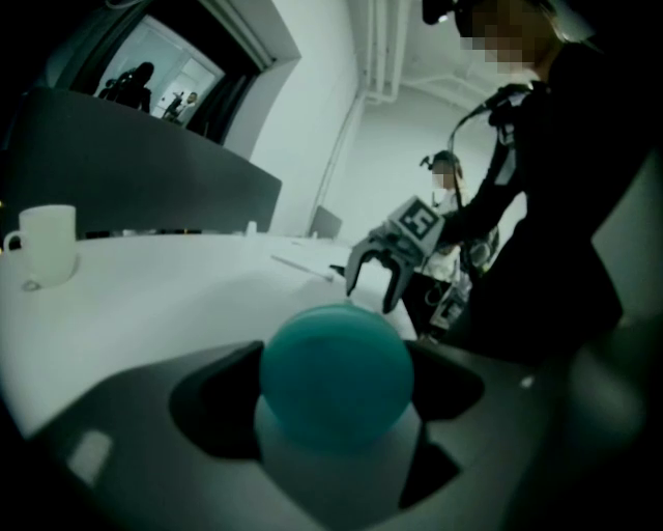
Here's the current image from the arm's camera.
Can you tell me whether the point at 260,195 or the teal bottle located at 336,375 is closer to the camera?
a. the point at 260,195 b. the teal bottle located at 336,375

b

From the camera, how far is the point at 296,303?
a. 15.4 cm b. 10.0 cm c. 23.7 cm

c

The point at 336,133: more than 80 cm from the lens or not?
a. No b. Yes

b

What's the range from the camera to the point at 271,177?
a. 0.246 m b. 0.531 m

b

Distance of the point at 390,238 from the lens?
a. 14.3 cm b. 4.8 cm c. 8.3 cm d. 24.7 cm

d

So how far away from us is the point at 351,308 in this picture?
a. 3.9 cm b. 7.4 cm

b

